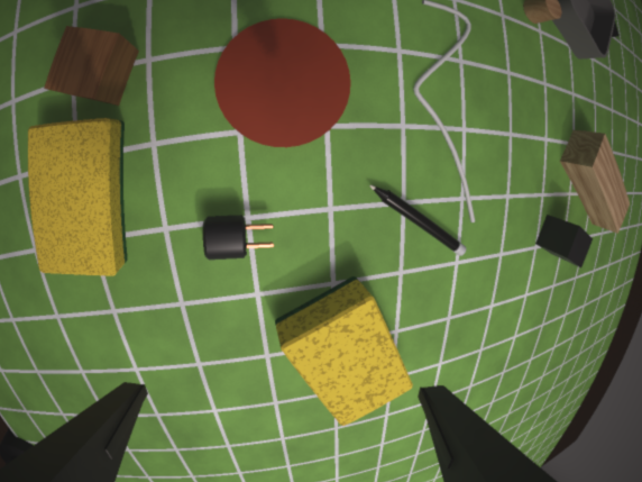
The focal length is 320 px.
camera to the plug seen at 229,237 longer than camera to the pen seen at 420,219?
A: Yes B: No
B
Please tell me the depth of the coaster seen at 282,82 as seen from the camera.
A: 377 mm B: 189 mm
B
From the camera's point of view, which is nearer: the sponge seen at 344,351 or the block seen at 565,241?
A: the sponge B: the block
A
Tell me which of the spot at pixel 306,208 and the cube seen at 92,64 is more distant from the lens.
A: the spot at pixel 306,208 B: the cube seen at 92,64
A
